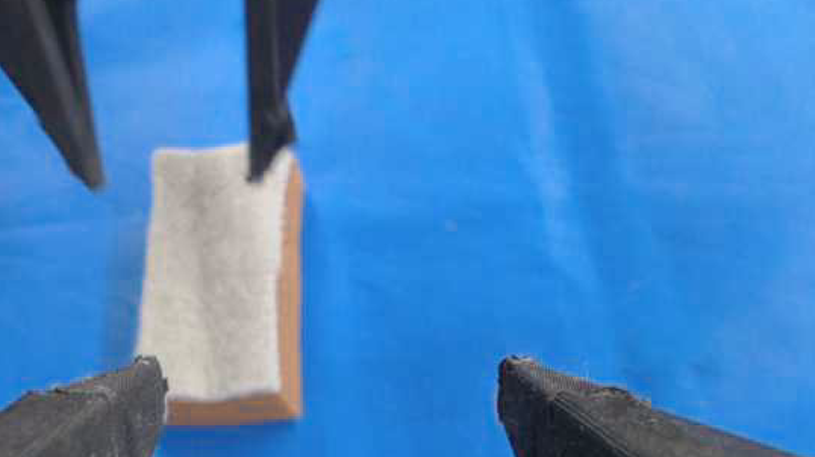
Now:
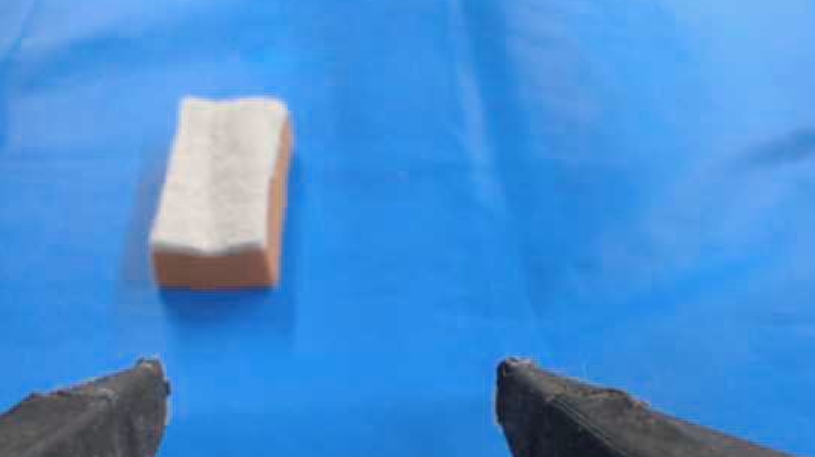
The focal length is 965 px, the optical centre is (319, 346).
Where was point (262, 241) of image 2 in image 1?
[274, 383]
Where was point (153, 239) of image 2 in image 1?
hidden
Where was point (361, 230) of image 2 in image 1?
[401, 319]
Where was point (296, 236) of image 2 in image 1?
[318, 334]
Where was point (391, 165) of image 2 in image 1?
[433, 210]
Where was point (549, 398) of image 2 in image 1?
on the gripper
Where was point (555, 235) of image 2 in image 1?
[657, 313]
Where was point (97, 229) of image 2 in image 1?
[68, 336]
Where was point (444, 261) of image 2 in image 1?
hidden
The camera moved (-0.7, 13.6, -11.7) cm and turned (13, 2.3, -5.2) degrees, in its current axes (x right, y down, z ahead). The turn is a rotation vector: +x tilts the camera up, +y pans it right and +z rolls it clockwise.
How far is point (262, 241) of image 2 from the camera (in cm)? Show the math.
Same point in image 1: (274, 383)
Lens distortion: small
With the camera's turn undone = (274, 383) rotated by (-13, -2.3, 5.2) degrees = (219, 602)
Disparity in y = 602 − 241 = 361 px
Pixels from centre = 602 − 346 = 256 px
Depth = (focal length × move down − pixels from centre × move ahead) ÷ disparity = (965 × 13.6 − 256 × (-11.7)) ÷ 361 = (13124 − (-2995.2)) ÷ 361 = 16119.2 ÷ 361 = 44.7 cm
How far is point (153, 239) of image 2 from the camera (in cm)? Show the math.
Same point in image 1: hidden, so can't triangulate
Estimated depth ≈ 45.0 cm
